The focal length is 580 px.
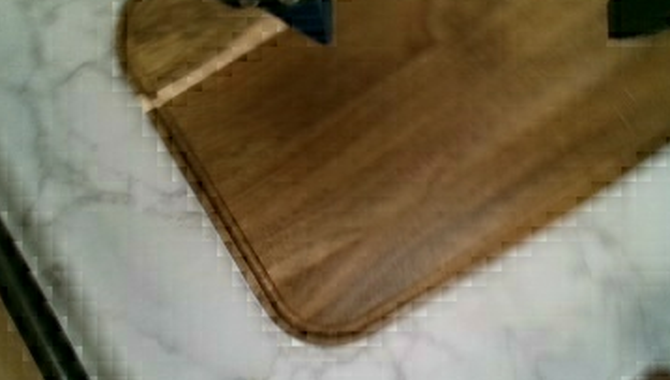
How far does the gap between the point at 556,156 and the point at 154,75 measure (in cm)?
30.4

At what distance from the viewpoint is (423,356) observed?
0.419 meters

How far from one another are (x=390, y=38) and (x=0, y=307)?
13.19 inches

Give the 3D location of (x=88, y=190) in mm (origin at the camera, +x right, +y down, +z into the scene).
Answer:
(-187, 0, 448)

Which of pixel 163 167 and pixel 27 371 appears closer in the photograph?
pixel 27 371

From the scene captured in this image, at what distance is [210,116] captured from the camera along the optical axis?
43.4 cm

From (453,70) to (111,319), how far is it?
315 mm

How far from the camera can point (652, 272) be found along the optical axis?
41.2 cm

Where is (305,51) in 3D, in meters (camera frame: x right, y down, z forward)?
(-0.022, -0.104, 0.433)

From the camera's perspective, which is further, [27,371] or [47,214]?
[47,214]

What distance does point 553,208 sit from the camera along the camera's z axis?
41.0 cm

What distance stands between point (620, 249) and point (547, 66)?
14.4cm

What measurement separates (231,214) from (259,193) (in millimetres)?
26

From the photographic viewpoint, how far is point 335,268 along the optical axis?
415 mm

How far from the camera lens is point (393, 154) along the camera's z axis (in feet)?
1.378

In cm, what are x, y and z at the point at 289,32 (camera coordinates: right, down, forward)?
(-3.4, -11.8, 43.5)

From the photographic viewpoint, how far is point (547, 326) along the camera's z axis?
0.414 m

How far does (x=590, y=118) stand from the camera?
413mm

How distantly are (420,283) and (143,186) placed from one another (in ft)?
0.724

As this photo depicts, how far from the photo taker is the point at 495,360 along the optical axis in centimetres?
41.5
